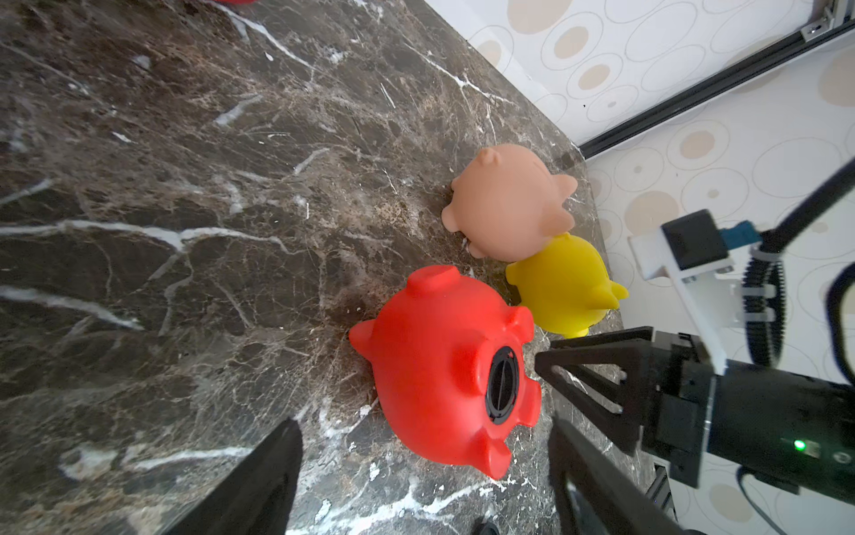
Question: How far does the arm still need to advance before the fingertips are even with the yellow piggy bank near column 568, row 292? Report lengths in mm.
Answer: 222 mm.

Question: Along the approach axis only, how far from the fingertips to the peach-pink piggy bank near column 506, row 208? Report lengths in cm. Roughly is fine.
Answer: 21 cm.

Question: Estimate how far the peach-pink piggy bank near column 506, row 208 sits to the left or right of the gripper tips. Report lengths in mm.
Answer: Right: 78 mm.

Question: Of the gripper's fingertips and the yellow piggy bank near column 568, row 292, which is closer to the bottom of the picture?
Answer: The gripper's fingertips.

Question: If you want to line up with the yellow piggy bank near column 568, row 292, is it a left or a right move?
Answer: Right.

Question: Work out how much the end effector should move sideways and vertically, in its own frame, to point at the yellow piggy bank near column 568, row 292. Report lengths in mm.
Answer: Right: 162 mm / down: 85 mm.

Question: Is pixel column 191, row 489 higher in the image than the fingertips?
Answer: No.

